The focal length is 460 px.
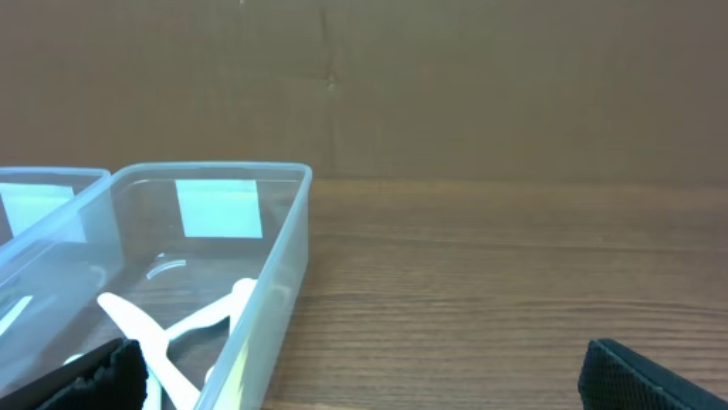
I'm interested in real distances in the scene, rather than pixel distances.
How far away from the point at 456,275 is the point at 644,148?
344 millimetres

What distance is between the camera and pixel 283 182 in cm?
42.8

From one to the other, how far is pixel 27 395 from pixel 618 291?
0.435m

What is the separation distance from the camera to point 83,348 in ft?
1.184

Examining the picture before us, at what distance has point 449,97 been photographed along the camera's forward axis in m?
0.583

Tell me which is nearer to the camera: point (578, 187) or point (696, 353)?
point (696, 353)

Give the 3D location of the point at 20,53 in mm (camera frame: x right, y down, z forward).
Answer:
(-466, -206, 607)

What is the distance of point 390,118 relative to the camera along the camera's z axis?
0.603 m

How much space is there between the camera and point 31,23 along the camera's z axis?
58.6 centimetres

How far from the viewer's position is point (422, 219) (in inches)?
21.01

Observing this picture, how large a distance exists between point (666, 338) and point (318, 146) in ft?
1.453

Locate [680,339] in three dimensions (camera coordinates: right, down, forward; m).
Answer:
(0.239, 0.102, 0.350)

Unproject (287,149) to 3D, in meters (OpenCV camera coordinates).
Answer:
(-0.107, -0.077, 0.637)

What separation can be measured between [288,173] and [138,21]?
1.100 ft

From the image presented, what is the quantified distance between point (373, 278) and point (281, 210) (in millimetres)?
110

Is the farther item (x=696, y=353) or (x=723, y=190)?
(x=723, y=190)

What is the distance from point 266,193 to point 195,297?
11.4 centimetres

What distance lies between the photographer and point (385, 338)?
1.191 feet

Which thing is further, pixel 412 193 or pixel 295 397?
pixel 412 193

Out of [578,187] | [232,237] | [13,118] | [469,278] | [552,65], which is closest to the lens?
[469,278]

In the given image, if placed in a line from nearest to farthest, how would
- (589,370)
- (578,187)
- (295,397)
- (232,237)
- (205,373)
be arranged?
(589,370), (295,397), (205,373), (232,237), (578,187)

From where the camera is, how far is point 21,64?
0.614 meters

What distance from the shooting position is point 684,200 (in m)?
0.551
